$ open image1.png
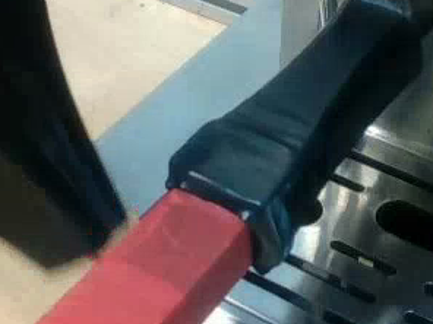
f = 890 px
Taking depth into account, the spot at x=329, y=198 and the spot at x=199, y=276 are 17.5 cm apart.
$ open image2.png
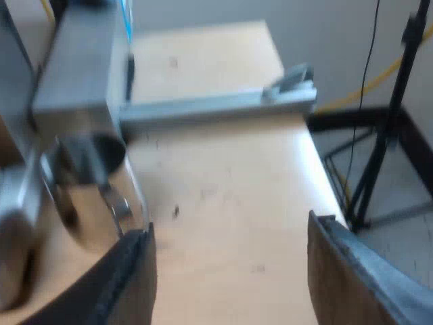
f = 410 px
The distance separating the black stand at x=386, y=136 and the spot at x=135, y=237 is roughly 94.0 cm.
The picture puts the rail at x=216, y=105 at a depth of 49.1 cm.
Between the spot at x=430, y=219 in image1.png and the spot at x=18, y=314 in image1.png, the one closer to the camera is the spot at x=430, y=219 in image1.png.
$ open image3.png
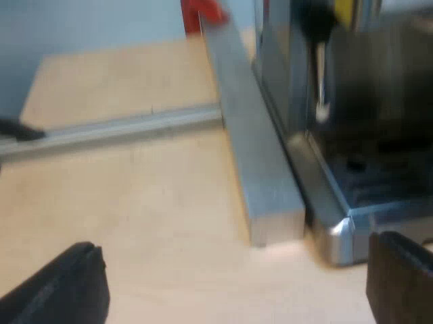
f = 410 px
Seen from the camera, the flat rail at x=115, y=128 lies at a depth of 51.1 cm.
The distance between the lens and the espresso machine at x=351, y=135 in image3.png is 41.3 cm.
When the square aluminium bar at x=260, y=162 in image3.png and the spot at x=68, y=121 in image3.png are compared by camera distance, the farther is the spot at x=68, y=121 in image3.png.
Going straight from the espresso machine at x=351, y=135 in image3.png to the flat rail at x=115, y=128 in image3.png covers 28.1 cm.
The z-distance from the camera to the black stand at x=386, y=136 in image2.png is 95.7 cm.
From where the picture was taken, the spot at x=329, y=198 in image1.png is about 36.6 cm away.
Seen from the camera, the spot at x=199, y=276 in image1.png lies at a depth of 20.0 cm.
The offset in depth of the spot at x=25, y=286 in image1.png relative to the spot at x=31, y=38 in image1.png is 21.9 cm.
